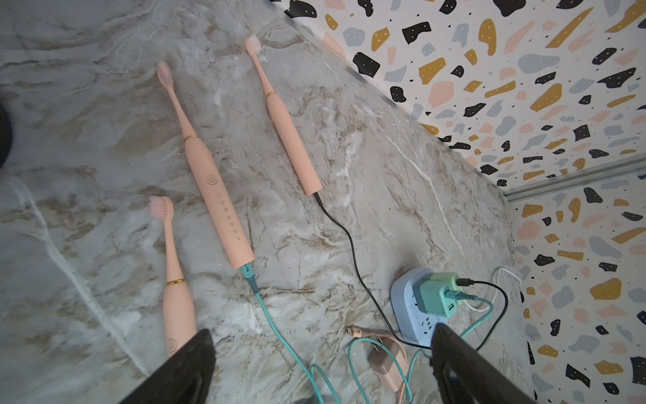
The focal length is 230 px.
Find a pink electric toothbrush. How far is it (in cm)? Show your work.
Pixel: (241, 256)
Opposite edges: (158, 62), (244, 264)
Size in pixels = sqrt((244 - 158)^2 + (264 - 62)^2) = 220 px
Real size ≈ 21.1 cm
Distance = focal length * real size / size in pixels = 230 * 21.1 / 220 = 22.1 cm
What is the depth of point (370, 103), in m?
0.44
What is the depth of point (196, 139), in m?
0.23
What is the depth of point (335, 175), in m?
0.35
